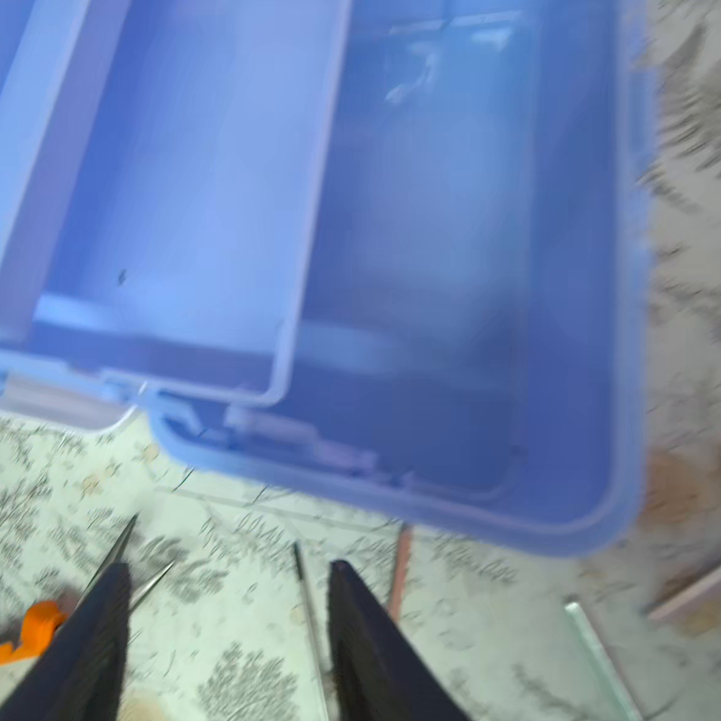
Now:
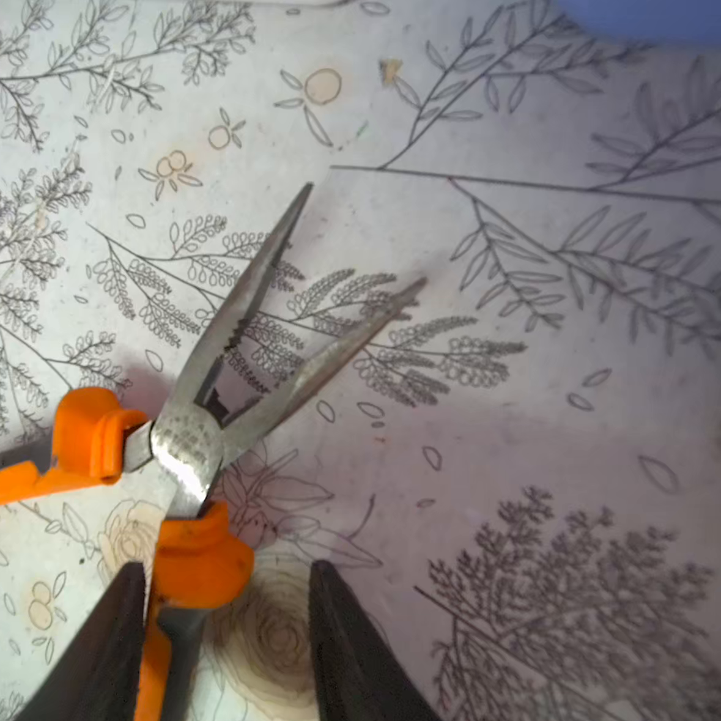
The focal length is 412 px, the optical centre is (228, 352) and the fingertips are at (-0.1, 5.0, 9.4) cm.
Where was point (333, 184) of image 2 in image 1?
[155, 497]
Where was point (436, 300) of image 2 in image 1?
[195, 552]
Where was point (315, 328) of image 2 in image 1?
[148, 565]
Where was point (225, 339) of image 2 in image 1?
[108, 573]
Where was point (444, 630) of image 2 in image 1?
out of view
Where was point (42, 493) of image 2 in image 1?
[13, 660]
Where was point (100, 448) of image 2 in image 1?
[42, 636]
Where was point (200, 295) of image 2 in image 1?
[100, 548]
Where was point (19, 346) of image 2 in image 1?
[10, 575]
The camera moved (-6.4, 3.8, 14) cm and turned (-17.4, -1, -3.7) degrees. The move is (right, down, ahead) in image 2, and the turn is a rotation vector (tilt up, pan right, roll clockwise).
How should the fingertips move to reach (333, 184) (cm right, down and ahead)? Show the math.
Same point in image 1: (155, 497)
Lens distortion: small, but non-square pixels can throw off triangulation
Estimated depth ≈ 9.9 cm
Right of the camera ≈ 2.5 cm
Down from the camera ≈ -3.8 cm
Offset = (right, down, depth) - fingertips = (2.5, -3.8, 9.9) - (-0.1, 5.0, 9.4) = (2.6, -8.8, 0.5) cm
Between the fingers? no
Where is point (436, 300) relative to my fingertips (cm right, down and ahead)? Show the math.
Same point in image 1: (195, 552)
Lens distortion: small
Corrected for the turn = (195, 552) rotated by (17.4, 1, 3.7) degrees = (197, 411)
Parallax in x = 197 - 436 = -239 px
Pixels from centre = 197 - 228 = -31 px
Depth = (focal length * move right - pixels from centre * move ahead) / parallax = (412 * (-6.4) - (-31) * 14) / (-239) = (-2636.8 - (-434)) / (-239) = -2202.8 / (-239) = 9.2 cm
Right of the camera = (x - centre x) * depth / focal length = (436 - 228) * 9.2 / 412 = 4.6 cm
Down from the camera = (y - centre y) * depth / focal length = (300 - 352) * 9.2 / 412 = -1.2 cm
Offset = (right, down, depth) - fingertips = (4.6, -1.2, 9.2) - (-0.1, 5.0, 9.4) = (4.7, -6.2, -0.2) cm
Between the fingers? no
